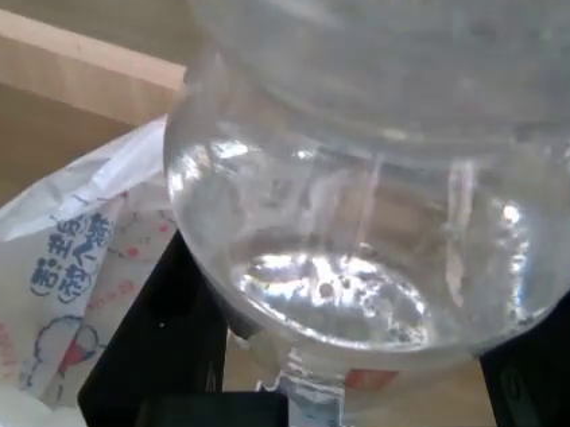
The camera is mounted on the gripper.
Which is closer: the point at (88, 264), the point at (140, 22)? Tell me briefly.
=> It looks like the point at (140, 22) is nearer.
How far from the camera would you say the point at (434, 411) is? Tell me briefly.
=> Close to 46.5 cm.
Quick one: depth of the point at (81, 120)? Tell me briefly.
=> Estimated at 64.2 cm.
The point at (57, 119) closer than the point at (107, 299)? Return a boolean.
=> false
